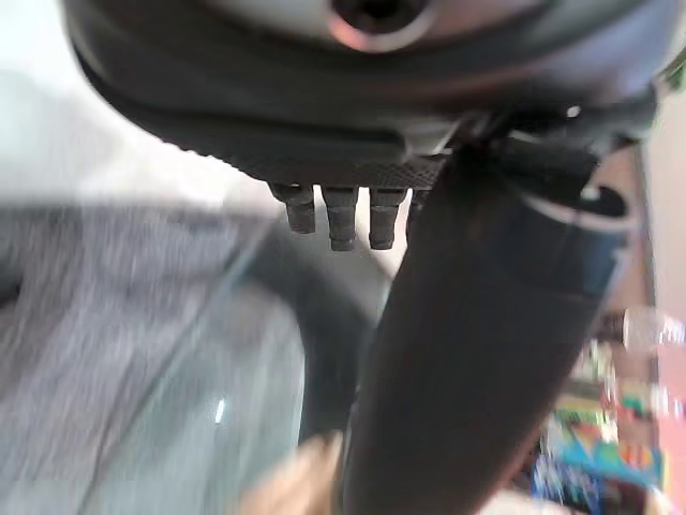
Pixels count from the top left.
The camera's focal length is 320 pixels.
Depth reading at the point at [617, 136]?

54 millimeters

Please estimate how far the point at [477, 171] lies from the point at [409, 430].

56 millimeters

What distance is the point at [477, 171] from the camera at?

56 millimeters

